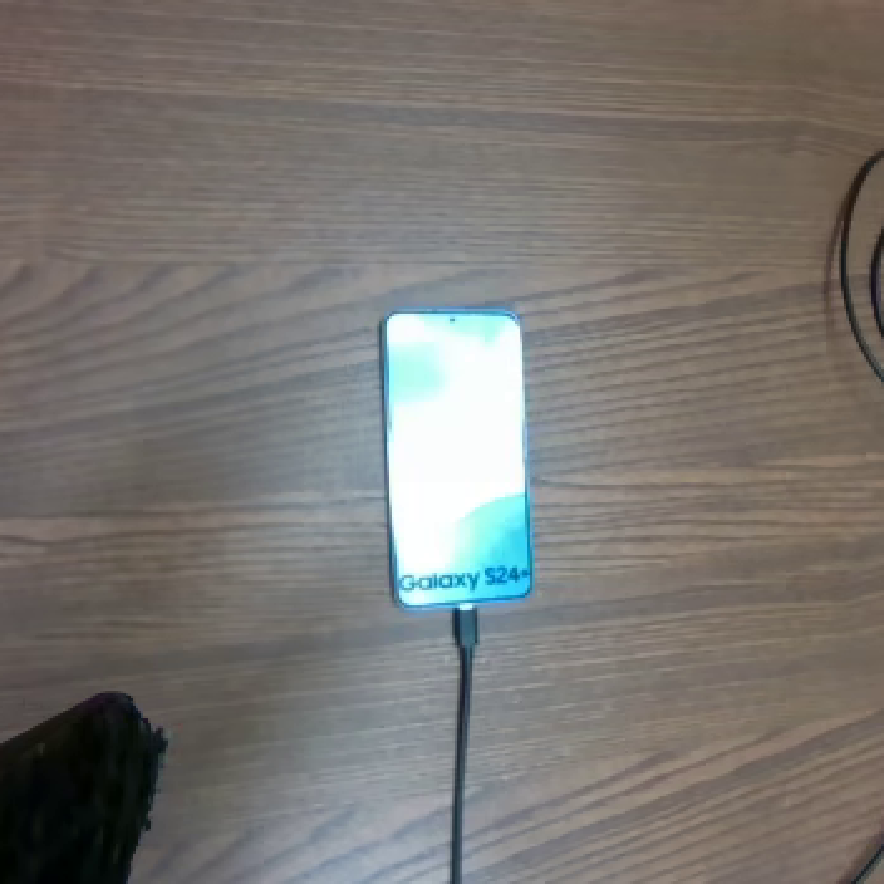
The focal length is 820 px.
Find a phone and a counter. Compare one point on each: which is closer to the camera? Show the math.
Phone: pixel (458, 458), depth: about 44.4 cm
Counter: pixel (43, 377), depth: about 39.2 cm
Compare the depths: 39.2 < 44.4
Closer: counter
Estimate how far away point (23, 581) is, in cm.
38.4
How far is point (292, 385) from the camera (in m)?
0.427
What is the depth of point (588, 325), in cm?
48.1
